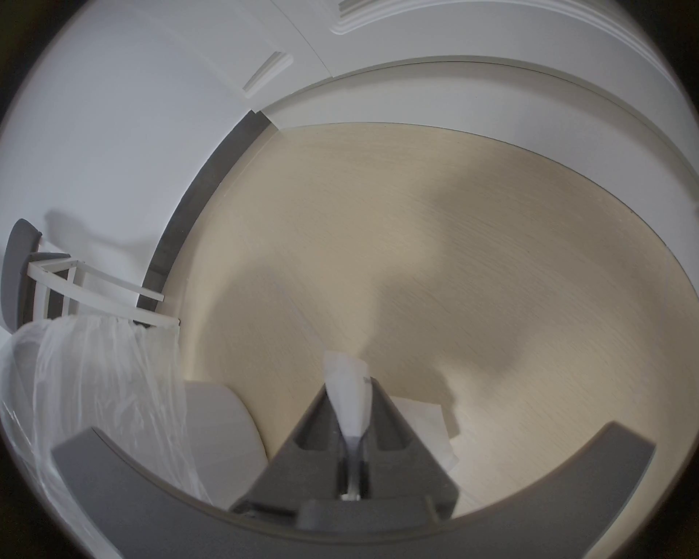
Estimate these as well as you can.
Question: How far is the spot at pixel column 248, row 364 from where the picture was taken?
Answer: About 7.5 inches.

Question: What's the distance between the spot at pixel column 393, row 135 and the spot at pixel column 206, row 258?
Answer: About 17.4 inches.

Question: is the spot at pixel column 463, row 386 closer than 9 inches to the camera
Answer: Yep.

